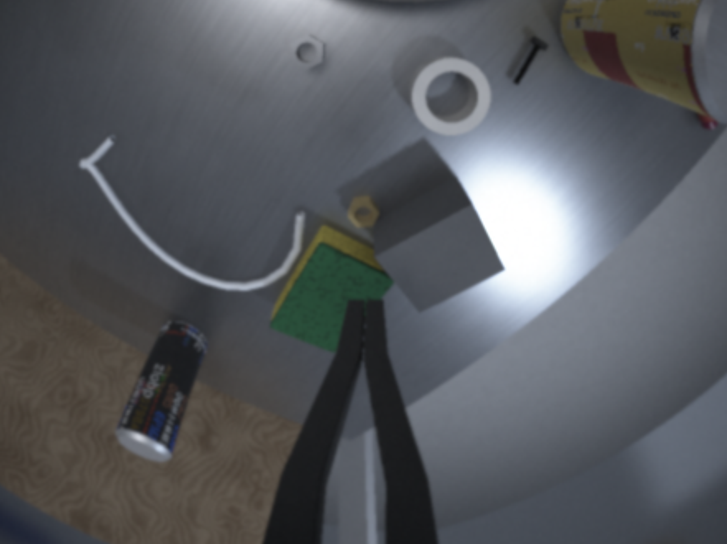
As the crow flies, the nut at [363, 218] to the point at [576, 139] is 17.0 cm.
As the crow flies, the bolt at [530, 58] to the sponge at [328, 289] is 21.2 cm.
As the crow flies, the block at [436, 246] to the point at [286, 302] is 12.3 cm.
As the crow flies, the point at [434, 261] to the can at [671, 42] is 18.5 cm.
As the crow flies, the point at [345, 487] to the point at [587, 337] is 149.9 cm.
As the crow flies, the point at [70, 281] to the point at [469, 282] is 40.1 cm.
Along the optical axis, the sponge at [328, 289] is offset behind the bolt at [530, 58] by 8.5 cm.
The can at [671, 42] has a depth from the camera of 8.0 cm.
